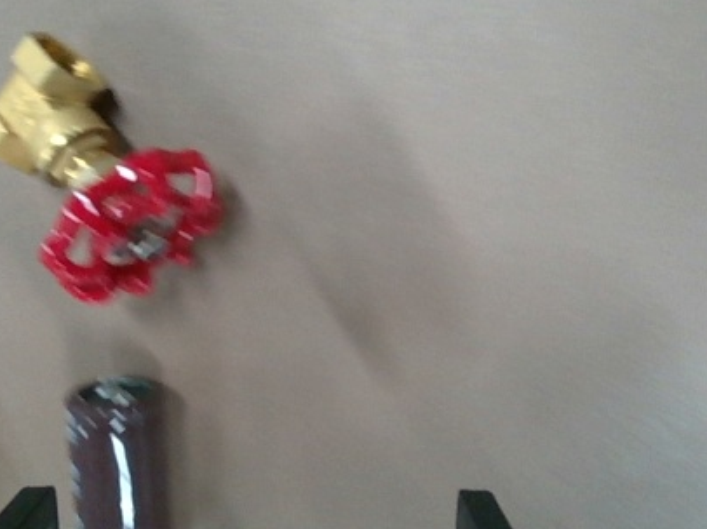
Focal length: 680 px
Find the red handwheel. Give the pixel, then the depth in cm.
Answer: [112, 204], 15.9 cm
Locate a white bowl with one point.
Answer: can't see any white bowl
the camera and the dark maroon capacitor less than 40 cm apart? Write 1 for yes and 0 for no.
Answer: 1
